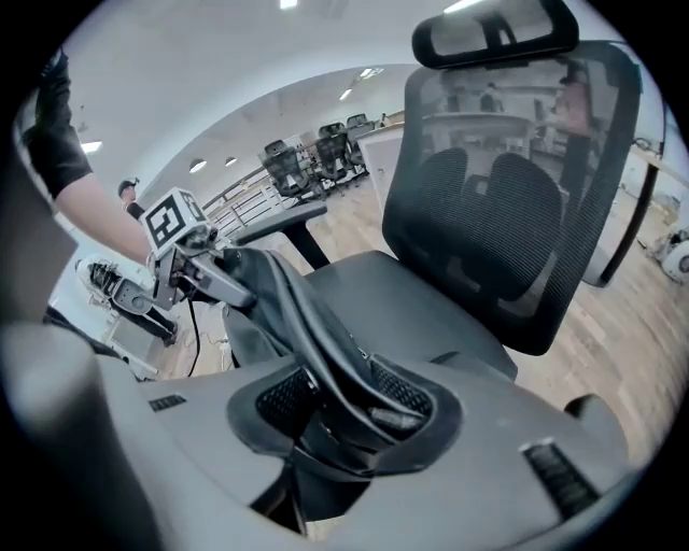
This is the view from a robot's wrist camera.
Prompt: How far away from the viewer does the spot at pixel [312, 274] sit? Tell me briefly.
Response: That's 0.470 m.

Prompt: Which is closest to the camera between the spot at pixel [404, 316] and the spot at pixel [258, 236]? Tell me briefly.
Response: That would be the spot at pixel [404, 316].

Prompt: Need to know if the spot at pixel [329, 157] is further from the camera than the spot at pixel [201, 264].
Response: Yep.

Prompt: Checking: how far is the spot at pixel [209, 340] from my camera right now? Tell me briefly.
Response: It's 1.180 m away.

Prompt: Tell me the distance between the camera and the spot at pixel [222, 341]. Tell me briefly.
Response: Around 1.112 m.

